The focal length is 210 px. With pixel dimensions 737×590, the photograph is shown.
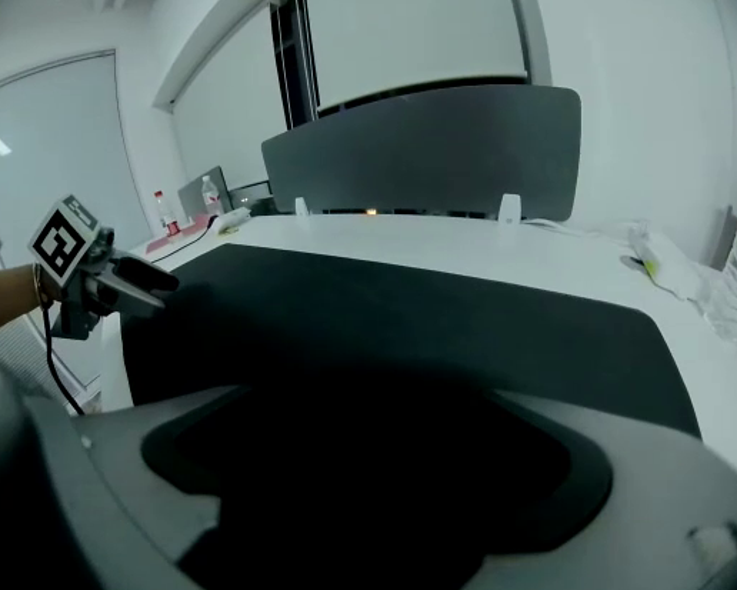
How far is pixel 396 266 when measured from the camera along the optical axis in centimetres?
27.2

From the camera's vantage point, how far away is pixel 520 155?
284 mm

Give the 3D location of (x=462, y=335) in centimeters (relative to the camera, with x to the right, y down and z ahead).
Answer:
(7.4, 3.2, 16.4)

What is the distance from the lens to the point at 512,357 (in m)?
0.137

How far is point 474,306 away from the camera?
0.619 feet

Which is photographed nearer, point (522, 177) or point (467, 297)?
point (467, 297)

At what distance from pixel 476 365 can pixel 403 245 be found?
0.754 feet

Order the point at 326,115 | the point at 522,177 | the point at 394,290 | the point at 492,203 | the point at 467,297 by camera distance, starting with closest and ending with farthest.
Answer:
the point at 467,297, the point at 394,290, the point at 522,177, the point at 492,203, the point at 326,115

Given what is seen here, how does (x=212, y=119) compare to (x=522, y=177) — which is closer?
(x=522, y=177)

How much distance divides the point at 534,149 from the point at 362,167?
1.140 ft

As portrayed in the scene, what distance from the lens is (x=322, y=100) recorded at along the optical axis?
0.608 m

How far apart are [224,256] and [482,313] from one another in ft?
1.564

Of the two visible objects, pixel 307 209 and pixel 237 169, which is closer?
pixel 307 209

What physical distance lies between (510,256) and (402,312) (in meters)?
0.184

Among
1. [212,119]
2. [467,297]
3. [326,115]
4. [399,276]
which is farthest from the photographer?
[212,119]

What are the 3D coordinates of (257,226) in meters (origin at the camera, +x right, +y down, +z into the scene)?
(-0.340, -0.210, 0.597)

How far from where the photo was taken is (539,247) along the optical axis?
270 millimetres

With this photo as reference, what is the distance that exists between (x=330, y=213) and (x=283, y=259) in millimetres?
301

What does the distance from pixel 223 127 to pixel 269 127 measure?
398 mm

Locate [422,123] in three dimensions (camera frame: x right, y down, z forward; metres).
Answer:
(0.103, -0.319, 0.332)

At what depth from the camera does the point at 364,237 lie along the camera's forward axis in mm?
375

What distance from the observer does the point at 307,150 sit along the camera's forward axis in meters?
0.481

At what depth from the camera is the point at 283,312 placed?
0.216 meters
